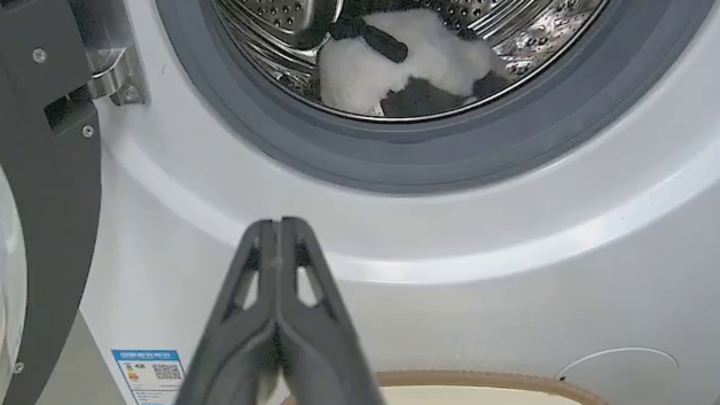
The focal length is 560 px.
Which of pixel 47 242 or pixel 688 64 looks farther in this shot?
pixel 688 64

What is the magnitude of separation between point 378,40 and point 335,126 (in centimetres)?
10.7

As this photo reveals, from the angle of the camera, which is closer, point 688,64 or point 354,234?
point 688,64

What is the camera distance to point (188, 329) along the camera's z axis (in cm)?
50.9

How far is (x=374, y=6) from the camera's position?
731 millimetres

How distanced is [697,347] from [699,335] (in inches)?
0.68

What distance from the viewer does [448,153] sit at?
0.439m

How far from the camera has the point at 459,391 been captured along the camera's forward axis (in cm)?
51.0

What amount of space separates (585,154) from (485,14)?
1.265 feet

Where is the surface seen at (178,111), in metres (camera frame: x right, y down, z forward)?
(-0.133, -0.066, 0.387)

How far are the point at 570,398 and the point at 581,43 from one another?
28.8cm

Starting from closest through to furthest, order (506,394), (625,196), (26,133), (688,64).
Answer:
(26,133) < (688,64) < (625,196) < (506,394)

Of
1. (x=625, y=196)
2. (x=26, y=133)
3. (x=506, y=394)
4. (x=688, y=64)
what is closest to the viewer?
(x=26, y=133)

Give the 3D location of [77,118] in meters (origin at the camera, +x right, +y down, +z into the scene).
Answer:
(-0.172, -0.051, 0.315)

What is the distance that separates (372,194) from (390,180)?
0.019m

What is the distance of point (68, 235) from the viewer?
0.329 meters

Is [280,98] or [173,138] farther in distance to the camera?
[280,98]

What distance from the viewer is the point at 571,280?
0.476 metres

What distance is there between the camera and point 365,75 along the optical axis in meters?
0.527

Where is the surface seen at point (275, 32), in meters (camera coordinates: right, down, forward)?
(-0.117, -0.230, 0.740)

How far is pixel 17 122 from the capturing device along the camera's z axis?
277 mm

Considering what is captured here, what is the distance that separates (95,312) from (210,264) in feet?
0.447

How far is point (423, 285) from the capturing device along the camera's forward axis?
47.6 centimetres
